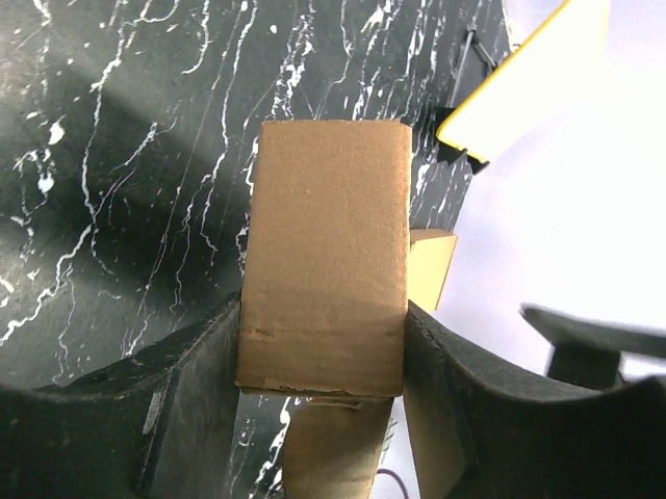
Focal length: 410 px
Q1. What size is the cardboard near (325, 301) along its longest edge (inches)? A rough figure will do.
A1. I'd guess 3 in.

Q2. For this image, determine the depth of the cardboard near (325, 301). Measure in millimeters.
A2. Estimated at 125 mm.

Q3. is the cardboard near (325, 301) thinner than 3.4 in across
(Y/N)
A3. Y

